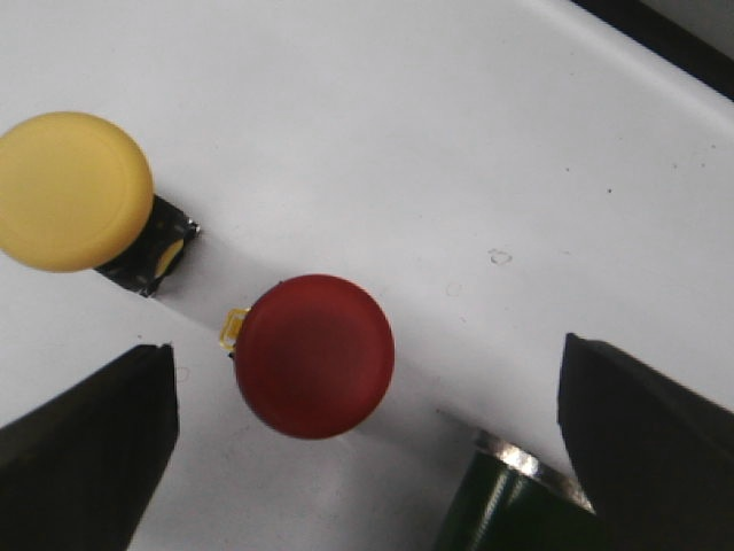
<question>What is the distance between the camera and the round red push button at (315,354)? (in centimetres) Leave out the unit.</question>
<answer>13.4</answer>
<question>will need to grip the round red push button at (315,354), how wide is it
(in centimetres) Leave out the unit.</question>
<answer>3.9</answer>
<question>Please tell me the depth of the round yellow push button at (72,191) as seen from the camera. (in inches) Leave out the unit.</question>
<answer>5.2</answer>
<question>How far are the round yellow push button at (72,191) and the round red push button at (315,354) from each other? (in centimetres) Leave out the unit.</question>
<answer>6.8</answer>
